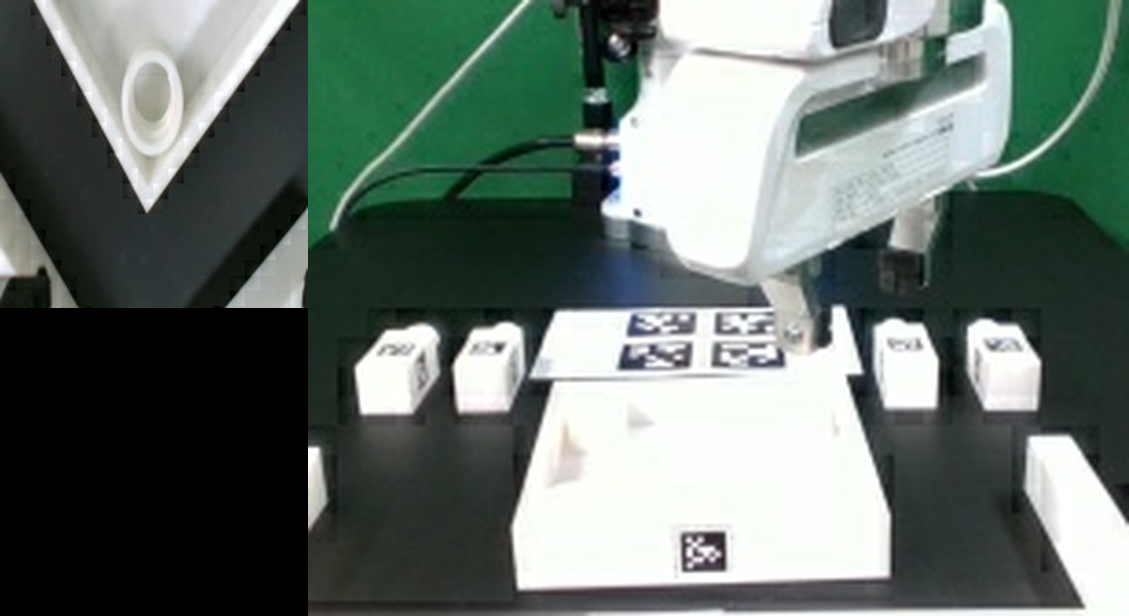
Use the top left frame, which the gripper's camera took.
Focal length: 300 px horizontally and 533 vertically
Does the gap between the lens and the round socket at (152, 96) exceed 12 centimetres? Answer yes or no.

Yes.

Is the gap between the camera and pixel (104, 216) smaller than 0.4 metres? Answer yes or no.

Yes.

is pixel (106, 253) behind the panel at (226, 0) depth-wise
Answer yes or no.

Yes.

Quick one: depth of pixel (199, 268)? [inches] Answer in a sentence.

From the viewpoint of this photo, pixel (199, 268) is 8.1 inches away.

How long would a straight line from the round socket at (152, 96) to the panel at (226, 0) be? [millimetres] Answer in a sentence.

The straight-line distance between the round socket at (152, 96) and the panel at (226, 0) is 53 millimetres.

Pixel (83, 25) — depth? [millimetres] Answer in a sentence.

Along the camera's viewing axis, pixel (83, 25) is 171 millimetres out.

